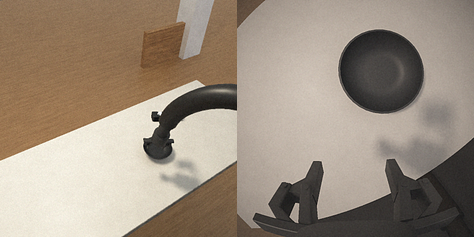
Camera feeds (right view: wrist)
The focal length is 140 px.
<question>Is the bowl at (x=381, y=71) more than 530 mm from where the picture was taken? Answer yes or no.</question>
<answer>No.</answer>
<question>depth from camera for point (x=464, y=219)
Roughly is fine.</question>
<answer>258 mm.</answer>
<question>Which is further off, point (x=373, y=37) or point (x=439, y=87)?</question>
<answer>Point (x=439, y=87).</answer>
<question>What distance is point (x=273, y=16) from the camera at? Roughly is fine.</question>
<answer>205 mm.</answer>
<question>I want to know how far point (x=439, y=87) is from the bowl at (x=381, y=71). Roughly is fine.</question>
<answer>116 mm.</answer>
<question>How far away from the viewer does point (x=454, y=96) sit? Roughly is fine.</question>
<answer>222 mm.</answer>
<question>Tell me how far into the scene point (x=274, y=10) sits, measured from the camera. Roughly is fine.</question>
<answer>202 mm.</answer>
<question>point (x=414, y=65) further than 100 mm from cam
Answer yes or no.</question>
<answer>Yes.</answer>
